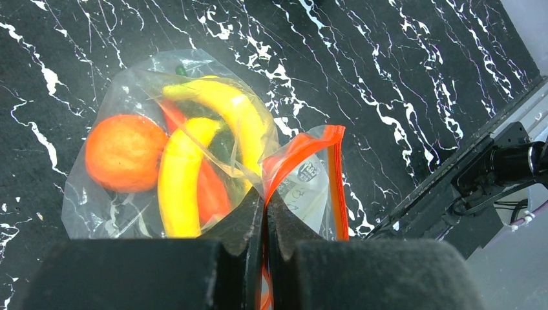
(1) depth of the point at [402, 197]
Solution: 0.393 meters
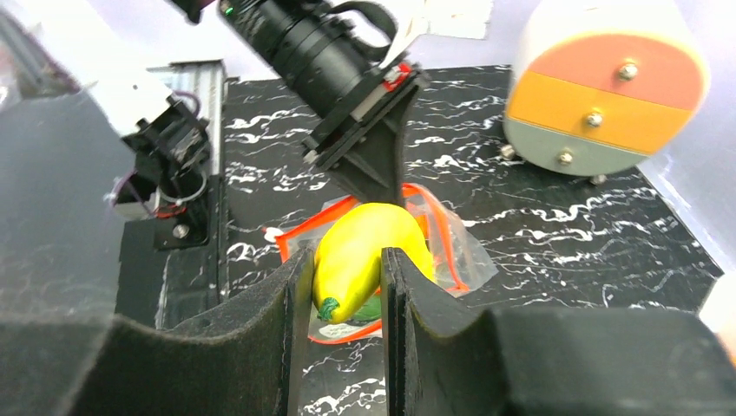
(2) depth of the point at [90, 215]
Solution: 0.521 meters
